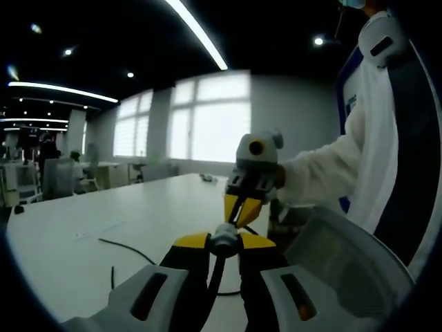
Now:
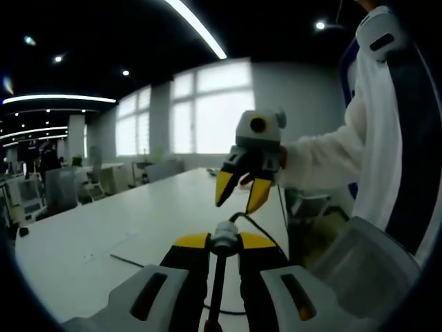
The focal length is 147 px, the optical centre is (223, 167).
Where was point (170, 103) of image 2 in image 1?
[170, 109]
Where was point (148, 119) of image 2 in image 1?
[148, 122]
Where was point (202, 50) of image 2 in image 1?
[203, 58]
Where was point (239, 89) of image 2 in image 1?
[237, 100]
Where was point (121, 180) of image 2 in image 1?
[116, 180]
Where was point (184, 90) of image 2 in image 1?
[184, 97]
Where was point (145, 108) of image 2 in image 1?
[145, 111]
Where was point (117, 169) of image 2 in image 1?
[113, 168]
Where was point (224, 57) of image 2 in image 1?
[225, 67]
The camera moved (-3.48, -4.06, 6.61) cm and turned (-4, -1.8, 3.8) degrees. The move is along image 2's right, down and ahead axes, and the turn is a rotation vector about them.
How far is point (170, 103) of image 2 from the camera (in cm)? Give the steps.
In image 1: (170, 109)
Lens distortion: too large to triangulate
Depth ≈ 276.8 cm
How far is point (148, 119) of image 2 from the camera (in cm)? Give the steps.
In image 1: (148, 122)
Lens distortion: too large to triangulate
Depth ≈ 301.2 cm
